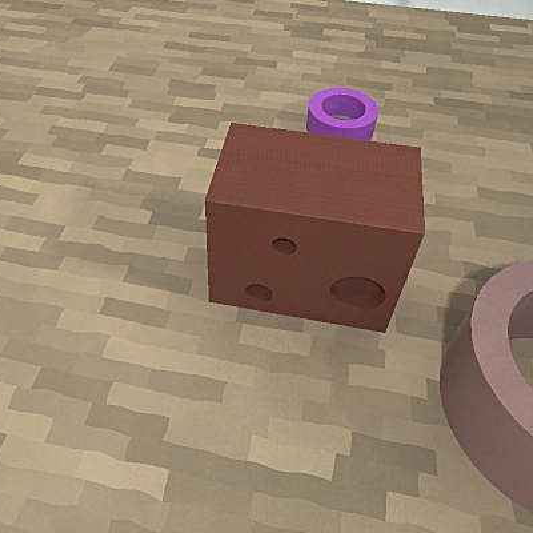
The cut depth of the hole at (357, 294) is 1 centimeter.
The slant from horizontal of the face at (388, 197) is 0°.
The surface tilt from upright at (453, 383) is 0°.
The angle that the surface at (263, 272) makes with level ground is 90°.
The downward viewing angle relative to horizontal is 52°.
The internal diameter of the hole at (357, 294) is 3 centimeters.
